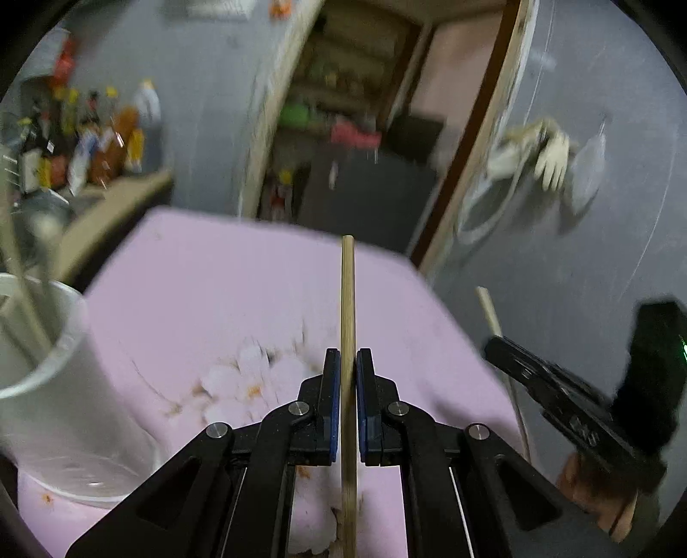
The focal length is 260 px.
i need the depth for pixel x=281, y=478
5.0 centimetres
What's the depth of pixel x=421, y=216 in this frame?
131.2 centimetres
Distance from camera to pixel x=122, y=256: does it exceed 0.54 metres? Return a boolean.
false
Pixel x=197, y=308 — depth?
23.4 centimetres
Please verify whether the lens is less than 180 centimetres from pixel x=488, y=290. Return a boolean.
true
